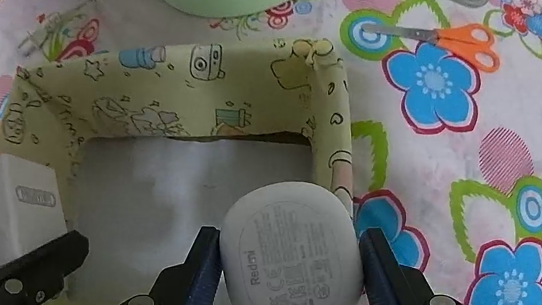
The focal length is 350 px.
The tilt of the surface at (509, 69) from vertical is 90 degrees.
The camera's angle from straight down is 21 degrees.
